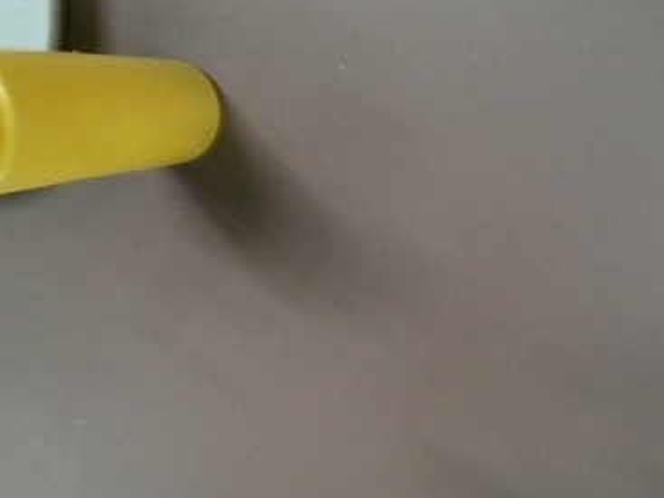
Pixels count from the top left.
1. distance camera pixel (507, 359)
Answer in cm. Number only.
31.0
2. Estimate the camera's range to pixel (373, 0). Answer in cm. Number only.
29.7
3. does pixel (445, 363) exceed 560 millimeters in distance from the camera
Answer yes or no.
No.
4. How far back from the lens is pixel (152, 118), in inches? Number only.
11.2
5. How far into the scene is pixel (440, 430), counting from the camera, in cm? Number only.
32.7
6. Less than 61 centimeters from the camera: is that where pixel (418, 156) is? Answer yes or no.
Yes.
